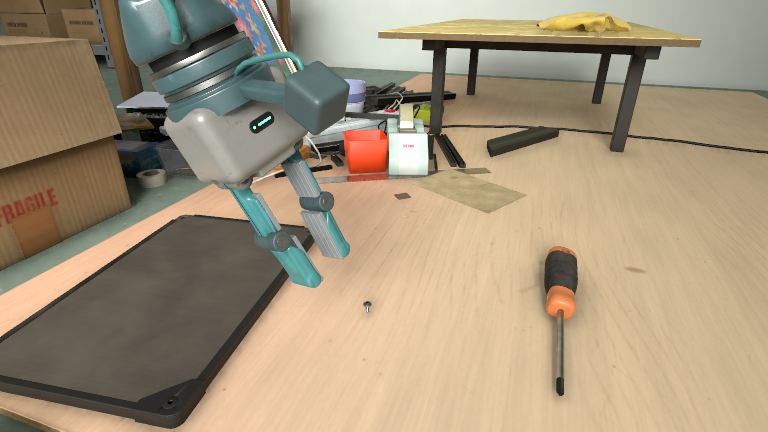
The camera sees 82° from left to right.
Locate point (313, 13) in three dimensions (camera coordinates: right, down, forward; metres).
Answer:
(-0.334, -0.961, 2.110)

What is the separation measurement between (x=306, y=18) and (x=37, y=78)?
179.4 centimetres

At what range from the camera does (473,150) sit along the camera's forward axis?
36.72 inches

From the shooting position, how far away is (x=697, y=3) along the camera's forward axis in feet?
5.351

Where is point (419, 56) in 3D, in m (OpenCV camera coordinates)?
(0.162, -0.728, 2.032)

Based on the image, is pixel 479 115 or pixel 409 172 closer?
pixel 409 172

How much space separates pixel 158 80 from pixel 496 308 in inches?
14.01

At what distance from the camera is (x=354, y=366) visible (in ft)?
1.237

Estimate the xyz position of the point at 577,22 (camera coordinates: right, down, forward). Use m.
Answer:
(0.355, -0.355, 0.817)

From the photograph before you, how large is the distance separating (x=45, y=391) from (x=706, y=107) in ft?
5.425

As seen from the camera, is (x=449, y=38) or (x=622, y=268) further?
(x=449, y=38)

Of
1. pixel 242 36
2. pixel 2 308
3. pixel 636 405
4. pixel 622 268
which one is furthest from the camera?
pixel 622 268

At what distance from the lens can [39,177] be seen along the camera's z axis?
546 millimetres

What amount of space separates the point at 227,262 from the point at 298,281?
0.208 metres

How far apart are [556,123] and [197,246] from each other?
0.948 m

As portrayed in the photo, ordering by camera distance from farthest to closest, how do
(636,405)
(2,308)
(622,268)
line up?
1. (622,268)
2. (2,308)
3. (636,405)

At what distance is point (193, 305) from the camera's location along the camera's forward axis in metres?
0.435

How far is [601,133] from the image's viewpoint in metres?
1.057

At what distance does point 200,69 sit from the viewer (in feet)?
0.802

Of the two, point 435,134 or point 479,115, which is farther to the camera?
point 479,115

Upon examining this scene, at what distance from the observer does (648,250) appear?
559mm

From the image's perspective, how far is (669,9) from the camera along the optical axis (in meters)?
1.665

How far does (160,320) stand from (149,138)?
0.636 metres
